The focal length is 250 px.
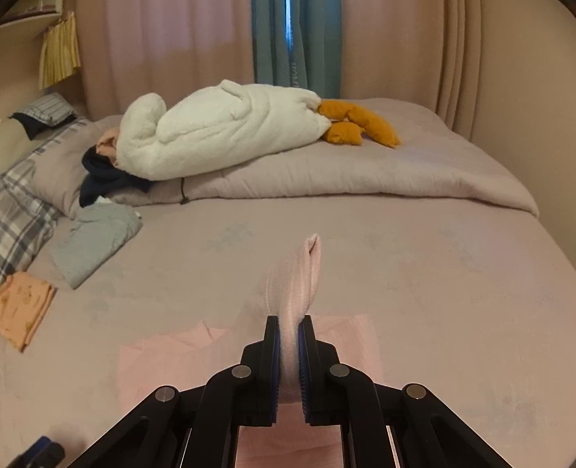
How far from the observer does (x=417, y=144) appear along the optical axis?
688mm

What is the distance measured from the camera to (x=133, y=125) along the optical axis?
1.389ft

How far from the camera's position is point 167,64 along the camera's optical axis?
94.4cm

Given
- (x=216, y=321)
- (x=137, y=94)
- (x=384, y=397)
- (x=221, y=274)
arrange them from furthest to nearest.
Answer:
(x=137, y=94) → (x=221, y=274) → (x=216, y=321) → (x=384, y=397)

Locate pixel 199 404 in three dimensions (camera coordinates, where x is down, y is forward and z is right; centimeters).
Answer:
(4.6, 5.4, -2.5)

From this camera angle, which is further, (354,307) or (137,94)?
(137,94)

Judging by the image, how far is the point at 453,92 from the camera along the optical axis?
40.13 inches

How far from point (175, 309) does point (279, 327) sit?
0.963 feet

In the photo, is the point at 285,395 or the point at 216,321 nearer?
the point at 285,395

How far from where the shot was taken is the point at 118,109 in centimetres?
101.8

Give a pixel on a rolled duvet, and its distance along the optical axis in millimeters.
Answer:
(369, 171), 525 millimeters

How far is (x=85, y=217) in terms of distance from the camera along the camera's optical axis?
0.473 metres

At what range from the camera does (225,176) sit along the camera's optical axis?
1.786ft

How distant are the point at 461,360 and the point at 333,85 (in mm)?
1230

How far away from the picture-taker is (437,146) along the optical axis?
68.2 centimetres

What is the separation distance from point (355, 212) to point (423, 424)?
48.6 centimetres

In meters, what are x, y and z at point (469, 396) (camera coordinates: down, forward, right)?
(0.201, 0.207, 0.238)

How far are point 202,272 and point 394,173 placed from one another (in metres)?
0.451
